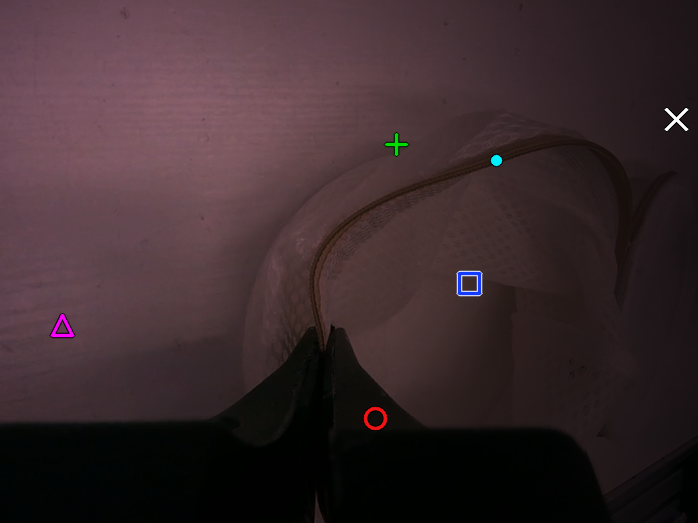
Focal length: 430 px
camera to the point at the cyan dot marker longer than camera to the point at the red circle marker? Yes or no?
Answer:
Yes.
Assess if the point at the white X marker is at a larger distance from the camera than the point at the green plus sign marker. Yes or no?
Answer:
Yes.
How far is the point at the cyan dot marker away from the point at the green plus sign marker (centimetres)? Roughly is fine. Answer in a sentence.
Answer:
A straight line from the point at the cyan dot marker to the point at the green plus sign marker would be 4 cm long.
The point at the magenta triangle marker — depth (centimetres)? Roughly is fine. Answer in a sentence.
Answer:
In camera coordinates, the point at the magenta triangle marker has a depth of 13 cm.
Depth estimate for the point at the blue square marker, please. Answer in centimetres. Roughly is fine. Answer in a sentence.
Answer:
The camera is separated from the point at the blue square marker by 20 cm.
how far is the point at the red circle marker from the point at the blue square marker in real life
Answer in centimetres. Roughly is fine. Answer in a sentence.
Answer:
The point at the blue square marker and the point at the red circle marker are 14 cm apart.
